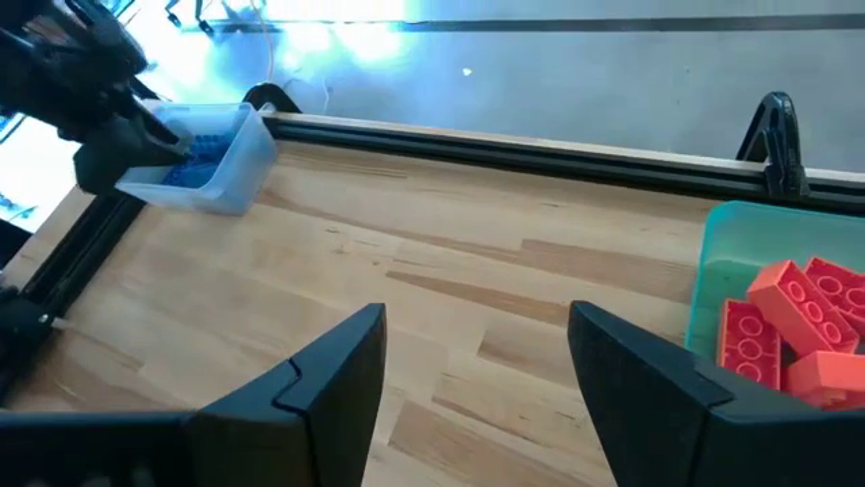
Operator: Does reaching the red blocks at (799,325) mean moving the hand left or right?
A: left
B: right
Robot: B: right
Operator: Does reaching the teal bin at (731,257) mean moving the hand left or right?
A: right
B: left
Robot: A: right
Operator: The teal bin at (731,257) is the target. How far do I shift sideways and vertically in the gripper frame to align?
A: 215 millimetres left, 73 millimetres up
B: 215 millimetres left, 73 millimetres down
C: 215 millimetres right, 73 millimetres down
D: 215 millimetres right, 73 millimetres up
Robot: C: 215 millimetres right, 73 millimetres down
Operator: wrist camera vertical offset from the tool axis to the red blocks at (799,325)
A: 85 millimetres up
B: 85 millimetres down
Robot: B: 85 millimetres down
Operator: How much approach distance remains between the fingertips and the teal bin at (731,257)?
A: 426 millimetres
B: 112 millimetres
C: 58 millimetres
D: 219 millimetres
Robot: D: 219 millimetres
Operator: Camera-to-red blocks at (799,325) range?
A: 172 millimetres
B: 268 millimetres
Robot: B: 268 millimetres
